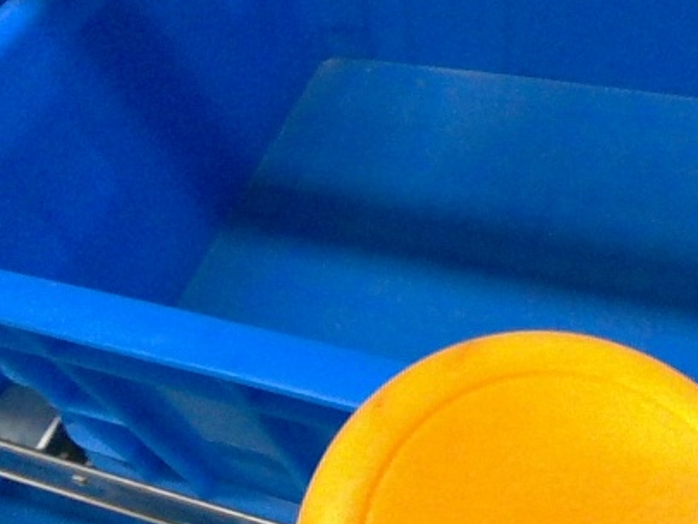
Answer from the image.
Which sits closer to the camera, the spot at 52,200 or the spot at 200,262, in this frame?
The spot at 52,200.
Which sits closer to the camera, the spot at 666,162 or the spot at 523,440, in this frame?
The spot at 523,440.
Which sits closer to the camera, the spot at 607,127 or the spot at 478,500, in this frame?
The spot at 478,500.
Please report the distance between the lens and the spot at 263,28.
42.2 centimeters.
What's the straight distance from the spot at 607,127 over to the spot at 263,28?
21.6 centimeters.
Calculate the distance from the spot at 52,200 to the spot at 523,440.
26.3 centimeters.
